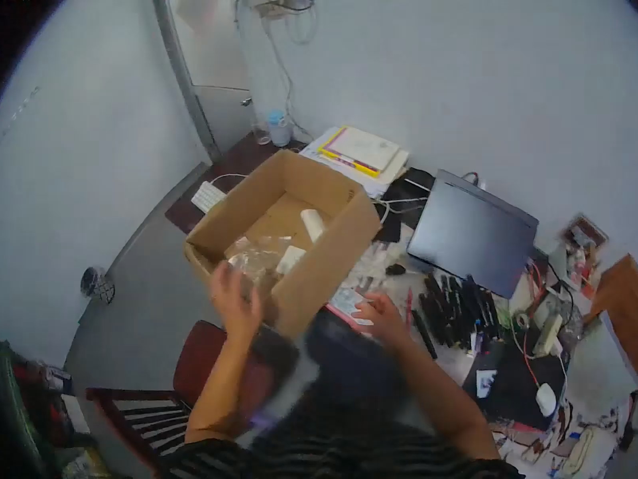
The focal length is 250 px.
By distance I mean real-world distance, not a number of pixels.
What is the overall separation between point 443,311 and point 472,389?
0.244 metres

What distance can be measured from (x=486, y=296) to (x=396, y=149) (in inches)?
21.63

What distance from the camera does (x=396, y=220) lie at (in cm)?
73.1

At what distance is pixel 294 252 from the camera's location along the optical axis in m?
0.650

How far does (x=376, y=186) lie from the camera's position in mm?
731

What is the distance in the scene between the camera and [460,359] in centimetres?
50.8

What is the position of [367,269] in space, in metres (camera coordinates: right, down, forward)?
(0.128, 0.080, 0.641)

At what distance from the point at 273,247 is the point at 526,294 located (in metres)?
0.816

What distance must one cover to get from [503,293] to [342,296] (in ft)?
1.543

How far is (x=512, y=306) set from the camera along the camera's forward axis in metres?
0.541

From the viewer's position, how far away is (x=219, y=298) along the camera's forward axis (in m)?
0.383

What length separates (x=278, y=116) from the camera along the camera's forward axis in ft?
2.947

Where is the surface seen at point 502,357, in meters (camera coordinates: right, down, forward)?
(0.505, 0.326, 0.484)

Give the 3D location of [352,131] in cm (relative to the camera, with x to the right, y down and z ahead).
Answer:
(11.3, -39.3, 83.0)

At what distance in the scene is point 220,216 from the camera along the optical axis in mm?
619

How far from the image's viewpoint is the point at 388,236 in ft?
2.304

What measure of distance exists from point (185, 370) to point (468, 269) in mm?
1082

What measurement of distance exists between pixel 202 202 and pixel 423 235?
2.659 ft
